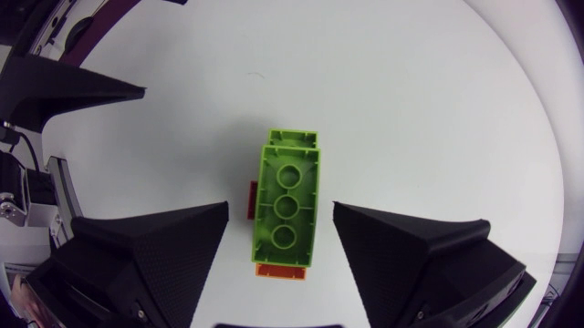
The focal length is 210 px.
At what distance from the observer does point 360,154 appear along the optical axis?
187mm

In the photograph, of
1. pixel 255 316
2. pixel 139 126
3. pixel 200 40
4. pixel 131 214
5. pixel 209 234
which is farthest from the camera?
pixel 200 40

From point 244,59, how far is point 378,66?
0.505 ft

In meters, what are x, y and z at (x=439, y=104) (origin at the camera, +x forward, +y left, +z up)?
(0.195, -0.188, 0.060)

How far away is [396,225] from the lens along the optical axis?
6.0cm

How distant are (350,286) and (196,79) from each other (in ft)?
0.893

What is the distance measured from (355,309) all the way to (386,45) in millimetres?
304

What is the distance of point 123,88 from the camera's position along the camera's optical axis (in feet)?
0.246

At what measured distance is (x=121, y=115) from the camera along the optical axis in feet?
0.692

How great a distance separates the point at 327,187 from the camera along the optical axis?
0.598 ft

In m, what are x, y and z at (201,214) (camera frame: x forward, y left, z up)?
(0.085, 0.037, -0.027)

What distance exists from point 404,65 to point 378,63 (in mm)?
39

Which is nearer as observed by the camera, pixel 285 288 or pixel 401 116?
pixel 285 288

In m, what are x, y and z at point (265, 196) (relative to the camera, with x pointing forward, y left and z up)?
(0.115, 0.011, -0.024)

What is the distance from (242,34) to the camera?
22.4 centimetres

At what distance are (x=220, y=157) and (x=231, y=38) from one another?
149mm

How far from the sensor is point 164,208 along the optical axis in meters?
0.184

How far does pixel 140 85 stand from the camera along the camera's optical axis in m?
0.218

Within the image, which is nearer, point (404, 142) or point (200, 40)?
point (404, 142)

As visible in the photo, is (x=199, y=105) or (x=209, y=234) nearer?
(x=209, y=234)

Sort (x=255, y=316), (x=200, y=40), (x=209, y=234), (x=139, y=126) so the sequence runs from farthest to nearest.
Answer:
(x=200, y=40) → (x=139, y=126) → (x=255, y=316) → (x=209, y=234)

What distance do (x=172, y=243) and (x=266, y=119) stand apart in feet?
0.503

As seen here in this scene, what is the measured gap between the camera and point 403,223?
2.43 inches
